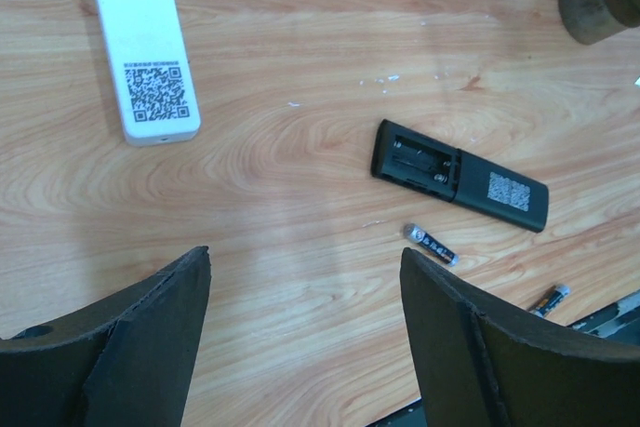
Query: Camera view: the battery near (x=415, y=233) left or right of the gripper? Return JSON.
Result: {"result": "right"}
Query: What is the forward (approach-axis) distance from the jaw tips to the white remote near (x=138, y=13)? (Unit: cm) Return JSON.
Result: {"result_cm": 11.1}
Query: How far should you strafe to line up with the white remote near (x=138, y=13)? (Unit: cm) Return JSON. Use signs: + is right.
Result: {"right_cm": -8.0}
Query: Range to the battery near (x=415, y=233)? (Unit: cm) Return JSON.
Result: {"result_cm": 26.1}
